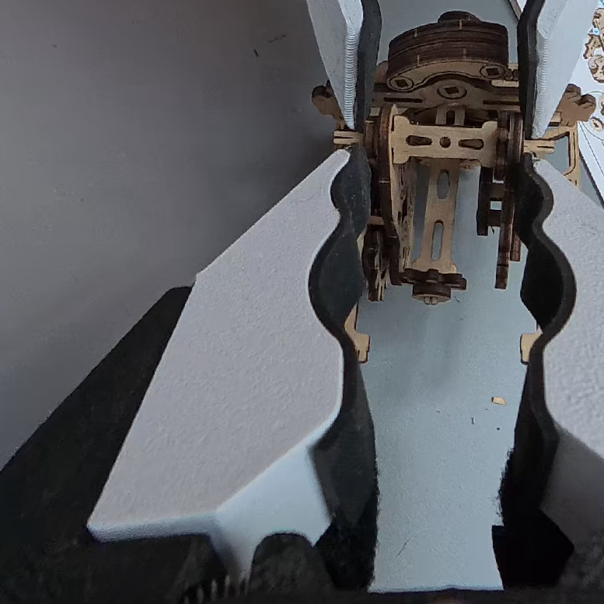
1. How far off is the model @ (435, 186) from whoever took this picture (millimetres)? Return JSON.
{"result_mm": 160}
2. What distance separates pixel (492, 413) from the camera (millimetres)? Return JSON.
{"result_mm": 194}
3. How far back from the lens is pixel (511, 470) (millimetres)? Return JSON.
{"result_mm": 189}
